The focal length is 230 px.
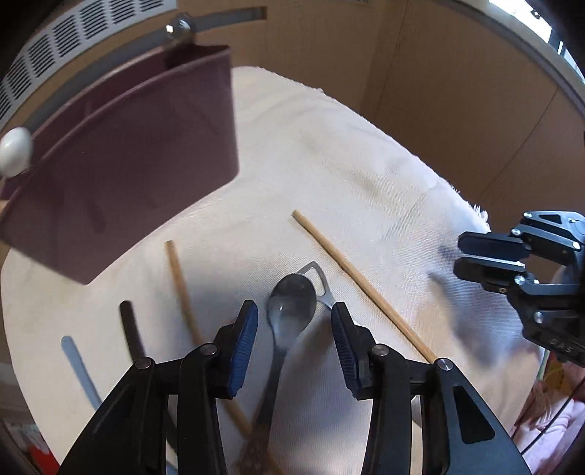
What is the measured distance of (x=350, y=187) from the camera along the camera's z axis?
170 mm

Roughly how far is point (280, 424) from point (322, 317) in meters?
0.072

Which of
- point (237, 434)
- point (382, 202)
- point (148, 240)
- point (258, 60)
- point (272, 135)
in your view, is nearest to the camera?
point (237, 434)

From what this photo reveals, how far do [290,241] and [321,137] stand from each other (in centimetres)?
10.8

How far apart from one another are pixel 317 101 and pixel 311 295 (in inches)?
8.44

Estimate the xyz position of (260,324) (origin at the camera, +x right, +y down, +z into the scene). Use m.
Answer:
(-0.019, 0.045, 0.126)

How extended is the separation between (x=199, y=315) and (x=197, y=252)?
0.141 feet

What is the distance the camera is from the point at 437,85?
1.327 ft

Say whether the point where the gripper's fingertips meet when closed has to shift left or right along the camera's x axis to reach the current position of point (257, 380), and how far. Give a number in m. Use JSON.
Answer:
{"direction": "left", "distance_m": 0.020}

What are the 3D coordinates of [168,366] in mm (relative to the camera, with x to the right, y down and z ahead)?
(-47, 45, 66)

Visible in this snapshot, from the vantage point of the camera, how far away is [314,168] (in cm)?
17.7

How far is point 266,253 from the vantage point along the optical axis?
0.146 m

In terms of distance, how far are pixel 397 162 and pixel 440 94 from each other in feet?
1.724

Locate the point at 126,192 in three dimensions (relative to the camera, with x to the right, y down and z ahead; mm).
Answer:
(-101, -33, 106)

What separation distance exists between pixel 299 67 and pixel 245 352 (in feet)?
1.664

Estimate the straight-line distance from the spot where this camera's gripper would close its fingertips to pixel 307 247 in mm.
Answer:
40

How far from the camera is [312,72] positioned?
39.7 cm

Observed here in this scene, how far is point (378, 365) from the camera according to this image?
2.64 inches

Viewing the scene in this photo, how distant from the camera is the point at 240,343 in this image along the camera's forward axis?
0.084 meters

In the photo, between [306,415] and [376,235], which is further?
[376,235]

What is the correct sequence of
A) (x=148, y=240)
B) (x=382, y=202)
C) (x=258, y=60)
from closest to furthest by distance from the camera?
(x=148, y=240)
(x=382, y=202)
(x=258, y=60)

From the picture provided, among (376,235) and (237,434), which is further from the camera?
(376,235)

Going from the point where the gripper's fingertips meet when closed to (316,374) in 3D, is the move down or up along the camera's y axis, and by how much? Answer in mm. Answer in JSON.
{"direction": "down", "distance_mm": 39}

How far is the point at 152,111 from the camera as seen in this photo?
0.081 meters

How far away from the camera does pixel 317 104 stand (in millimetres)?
213

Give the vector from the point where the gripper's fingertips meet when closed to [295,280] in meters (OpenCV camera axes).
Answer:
(0.002, -0.015, 0.004)

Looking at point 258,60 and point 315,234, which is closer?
point 315,234
